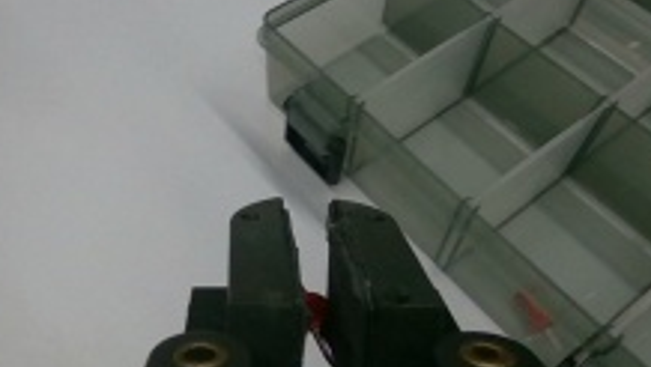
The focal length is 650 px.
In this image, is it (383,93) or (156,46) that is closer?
(383,93)

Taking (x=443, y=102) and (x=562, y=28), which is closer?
(x=443, y=102)

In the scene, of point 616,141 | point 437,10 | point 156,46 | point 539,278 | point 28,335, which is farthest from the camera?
point 156,46

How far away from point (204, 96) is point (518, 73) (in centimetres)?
11.6

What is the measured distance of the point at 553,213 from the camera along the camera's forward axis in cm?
23.5

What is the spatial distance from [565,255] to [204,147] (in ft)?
0.434

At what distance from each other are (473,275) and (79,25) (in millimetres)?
194

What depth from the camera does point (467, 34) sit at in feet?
0.739

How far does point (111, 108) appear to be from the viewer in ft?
0.822

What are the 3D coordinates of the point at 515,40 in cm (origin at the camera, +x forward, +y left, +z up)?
(22.8, -6.2, 4.8)

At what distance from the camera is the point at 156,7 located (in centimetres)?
28.4

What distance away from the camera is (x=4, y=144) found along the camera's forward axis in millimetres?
237

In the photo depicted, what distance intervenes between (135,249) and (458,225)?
10.6 cm

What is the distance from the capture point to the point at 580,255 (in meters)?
0.227

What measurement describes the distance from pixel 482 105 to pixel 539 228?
0.054m

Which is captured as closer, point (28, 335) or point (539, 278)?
point (539, 278)

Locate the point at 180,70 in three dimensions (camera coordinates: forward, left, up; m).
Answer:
(0.264, 0.060, 0.046)

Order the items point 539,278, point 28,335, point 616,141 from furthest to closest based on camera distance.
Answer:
point 616,141, point 28,335, point 539,278

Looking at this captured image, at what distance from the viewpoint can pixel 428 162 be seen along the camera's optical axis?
0.245 metres

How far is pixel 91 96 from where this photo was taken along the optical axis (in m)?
0.253

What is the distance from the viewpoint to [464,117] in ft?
0.845

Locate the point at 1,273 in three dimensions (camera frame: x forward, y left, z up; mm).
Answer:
(207, 110, -30)

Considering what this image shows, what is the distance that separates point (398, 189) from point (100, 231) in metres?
0.103
